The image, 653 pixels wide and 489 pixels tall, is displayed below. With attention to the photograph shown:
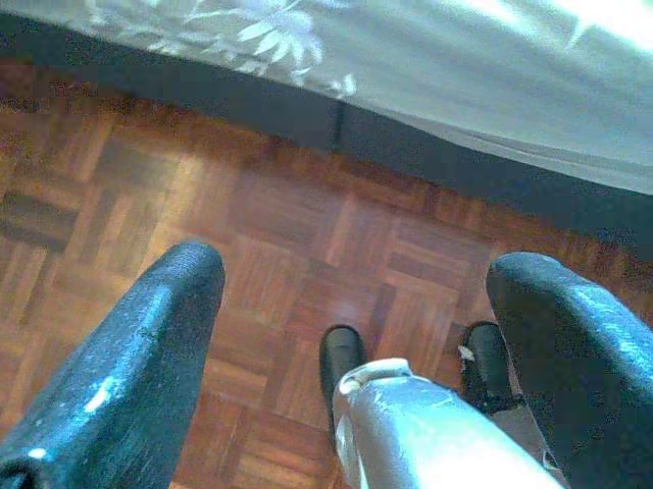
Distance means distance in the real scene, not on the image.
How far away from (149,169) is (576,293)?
2.313ft

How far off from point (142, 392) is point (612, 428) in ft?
0.23

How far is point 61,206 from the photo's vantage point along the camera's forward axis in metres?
0.68

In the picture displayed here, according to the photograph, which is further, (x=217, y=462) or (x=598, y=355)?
(x=217, y=462)

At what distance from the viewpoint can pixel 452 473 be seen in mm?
150

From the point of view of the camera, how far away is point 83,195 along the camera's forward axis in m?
0.68

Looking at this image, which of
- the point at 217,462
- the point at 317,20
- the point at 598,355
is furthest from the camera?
the point at 217,462

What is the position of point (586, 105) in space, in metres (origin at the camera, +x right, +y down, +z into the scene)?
(0.206, -0.109, 0.319)

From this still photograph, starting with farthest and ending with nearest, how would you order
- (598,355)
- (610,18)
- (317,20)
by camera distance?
(317,20), (610,18), (598,355)

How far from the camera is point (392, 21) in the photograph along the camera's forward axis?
1.000 feet

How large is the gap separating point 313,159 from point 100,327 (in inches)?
25.05

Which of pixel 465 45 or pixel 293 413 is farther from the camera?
pixel 293 413

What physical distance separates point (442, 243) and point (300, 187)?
25.3cm

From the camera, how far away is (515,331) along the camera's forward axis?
0.09 metres

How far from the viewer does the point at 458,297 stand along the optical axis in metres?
0.67

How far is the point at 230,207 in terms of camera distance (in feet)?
2.22

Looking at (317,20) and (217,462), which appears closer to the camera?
(317,20)

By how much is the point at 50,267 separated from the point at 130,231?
0.14 metres

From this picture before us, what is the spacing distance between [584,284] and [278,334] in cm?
62.0

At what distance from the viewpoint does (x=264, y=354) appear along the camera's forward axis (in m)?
0.67

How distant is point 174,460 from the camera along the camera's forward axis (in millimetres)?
74

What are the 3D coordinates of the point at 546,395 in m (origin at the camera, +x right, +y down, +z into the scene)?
(0.043, 0.030, 0.079)

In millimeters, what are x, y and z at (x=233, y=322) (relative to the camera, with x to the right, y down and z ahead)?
(-150, 128, 668)
